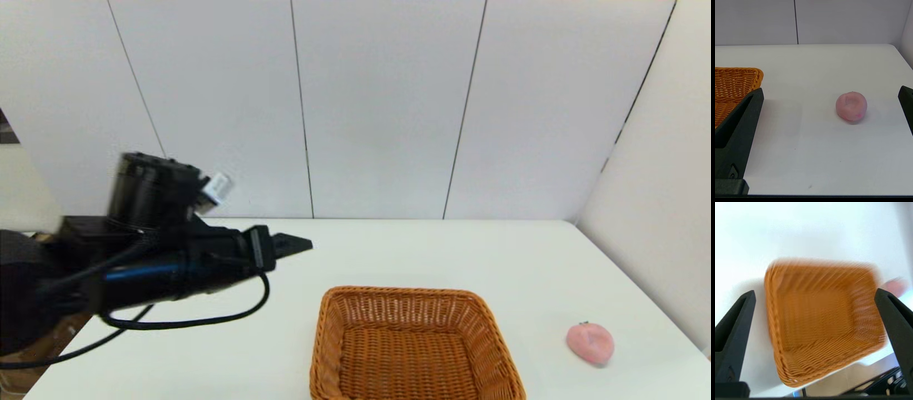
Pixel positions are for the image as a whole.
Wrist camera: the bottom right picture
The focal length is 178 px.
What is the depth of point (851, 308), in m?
0.464
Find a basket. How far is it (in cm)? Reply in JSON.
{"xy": [823, 317], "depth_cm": 42.1}
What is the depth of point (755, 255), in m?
0.352
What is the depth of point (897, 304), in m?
0.106
